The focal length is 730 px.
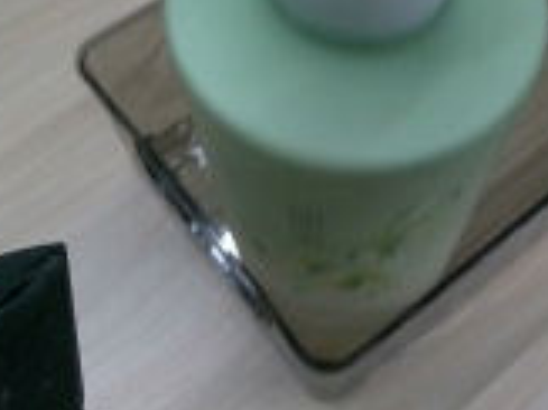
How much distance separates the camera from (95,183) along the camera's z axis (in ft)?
1.136

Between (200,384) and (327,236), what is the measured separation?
165mm

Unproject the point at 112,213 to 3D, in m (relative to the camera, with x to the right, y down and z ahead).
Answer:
(-0.071, 0.004, 0.340)

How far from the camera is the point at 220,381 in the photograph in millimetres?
305

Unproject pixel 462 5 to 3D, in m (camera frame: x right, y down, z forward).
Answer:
(0.037, -0.039, 0.142)

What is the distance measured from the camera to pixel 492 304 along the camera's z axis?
309 millimetres

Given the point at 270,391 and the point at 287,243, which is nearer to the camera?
the point at 287,243

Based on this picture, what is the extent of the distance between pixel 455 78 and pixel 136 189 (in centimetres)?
22.8

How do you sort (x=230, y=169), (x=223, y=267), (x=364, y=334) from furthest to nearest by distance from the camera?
(x=223, y=267), (x=364, y=334), (x=230, y=169)

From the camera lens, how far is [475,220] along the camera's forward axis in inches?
12.75

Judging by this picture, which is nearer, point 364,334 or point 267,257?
point 267,257

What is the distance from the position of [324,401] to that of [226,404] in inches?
1.57

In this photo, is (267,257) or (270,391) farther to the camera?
(270,391)

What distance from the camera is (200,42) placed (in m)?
0.145

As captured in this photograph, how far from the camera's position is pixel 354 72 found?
0.138 m

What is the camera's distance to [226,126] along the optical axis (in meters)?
0.142

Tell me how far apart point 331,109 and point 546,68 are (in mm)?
255

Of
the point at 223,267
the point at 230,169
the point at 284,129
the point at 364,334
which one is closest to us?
the point at 284,129

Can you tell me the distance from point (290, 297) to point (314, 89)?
83 mm

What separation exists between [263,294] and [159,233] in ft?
0.352

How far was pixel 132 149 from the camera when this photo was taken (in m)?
0.281

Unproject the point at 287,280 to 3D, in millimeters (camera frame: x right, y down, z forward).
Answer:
(4, 20, 193)

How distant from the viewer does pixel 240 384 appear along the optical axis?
0.998ft
